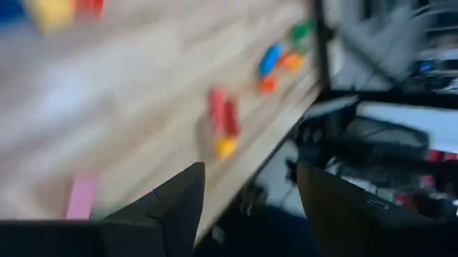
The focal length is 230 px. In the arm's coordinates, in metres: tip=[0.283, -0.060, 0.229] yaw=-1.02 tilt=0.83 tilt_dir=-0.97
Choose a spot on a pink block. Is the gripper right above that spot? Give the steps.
Pink block: at (84, 183)
Where the gripper would land: (87, 104)
Offset right in the image ≈ -0.020 m
Offset up in the image ≈ -0.093 m
Image right, in the arm's axes = (cos(yaw), sin(yaw)) = (cos(-1.02), sin(-1.02)) = (0.523, -0.852)
Image up, in the arm's axes = (-sin(yaw), cos(yaw)) = (0.852, 0.523)
Move = offset right · image right + offset up · image up = -0.020 · (0.523, -0.852) + (-0.093) · (0.852, 0.523) = (-0.090, -0.032) m
Target = tip + move = (0.283, -0.060) + (-0.090, -0.032) = (0.193, -0.092) m
Distance to move = √((-0.090)² + (-0.032)²) = 0.096 m
Lined up (within 0.02 m)? 0.096 ≥ 0.02, so no
